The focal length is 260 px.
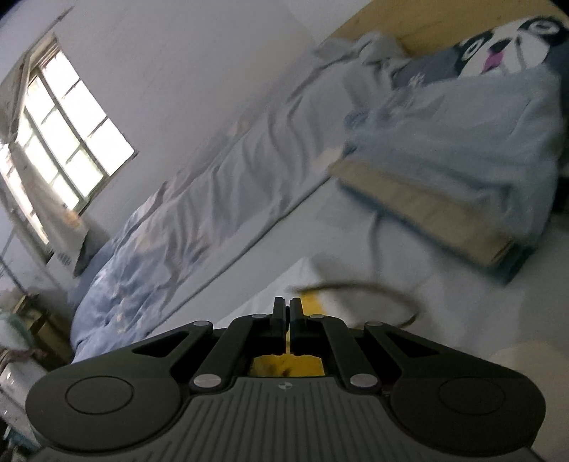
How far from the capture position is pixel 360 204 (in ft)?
1.502

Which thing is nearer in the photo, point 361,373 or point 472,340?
point 361,373

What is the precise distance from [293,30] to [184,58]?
644 millimetres

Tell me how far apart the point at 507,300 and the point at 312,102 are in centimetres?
82.3

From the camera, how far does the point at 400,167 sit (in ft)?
1.036

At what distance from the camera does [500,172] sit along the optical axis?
0.178 metres

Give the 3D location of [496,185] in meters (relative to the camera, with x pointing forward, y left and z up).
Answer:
(0.180, -0.192, 0.050)

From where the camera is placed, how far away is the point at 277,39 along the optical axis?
1.189 metres

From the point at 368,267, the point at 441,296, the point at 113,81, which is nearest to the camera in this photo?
the point at 441,296

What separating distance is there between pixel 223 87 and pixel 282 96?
0.435 meters

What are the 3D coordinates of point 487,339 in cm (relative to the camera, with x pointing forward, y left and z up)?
(15.6, -16.4, -8.0)

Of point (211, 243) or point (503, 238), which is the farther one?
point (211, 243)

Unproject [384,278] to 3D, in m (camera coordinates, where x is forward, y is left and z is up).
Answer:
(0.290, -0.115, -0.043)

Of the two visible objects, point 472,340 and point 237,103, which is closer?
point 472,340

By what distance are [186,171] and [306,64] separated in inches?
28.88

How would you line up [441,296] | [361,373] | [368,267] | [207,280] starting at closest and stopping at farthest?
[361,373]
[441,296]
[368,267]
[207,280]

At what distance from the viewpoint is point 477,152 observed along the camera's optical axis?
20.9cm

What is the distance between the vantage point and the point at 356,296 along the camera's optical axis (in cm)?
29.4

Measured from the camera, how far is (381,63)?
2.293 feet

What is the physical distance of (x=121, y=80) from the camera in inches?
41.20

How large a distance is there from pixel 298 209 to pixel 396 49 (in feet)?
2.279

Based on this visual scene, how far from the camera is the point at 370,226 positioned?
14.86 inches

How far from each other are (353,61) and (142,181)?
3.730ft
